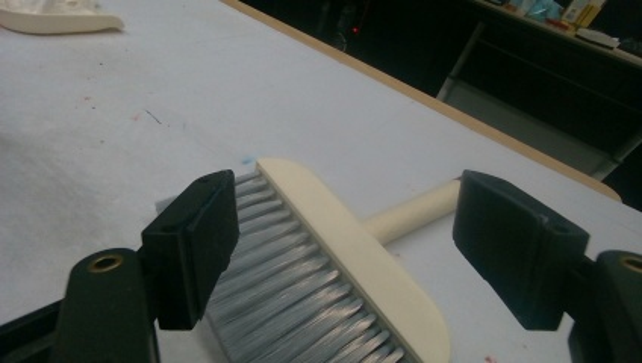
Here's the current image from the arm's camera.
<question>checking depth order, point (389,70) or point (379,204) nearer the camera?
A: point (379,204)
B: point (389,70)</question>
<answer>A</answer>
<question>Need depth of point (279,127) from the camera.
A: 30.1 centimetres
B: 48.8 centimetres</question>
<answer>A</answer>
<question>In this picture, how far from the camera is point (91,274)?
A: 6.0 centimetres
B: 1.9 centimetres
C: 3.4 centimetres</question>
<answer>A</answer>
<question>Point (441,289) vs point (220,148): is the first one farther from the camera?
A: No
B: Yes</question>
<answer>A</answer>
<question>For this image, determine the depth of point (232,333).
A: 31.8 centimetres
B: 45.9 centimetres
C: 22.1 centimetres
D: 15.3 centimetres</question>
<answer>D</answer>
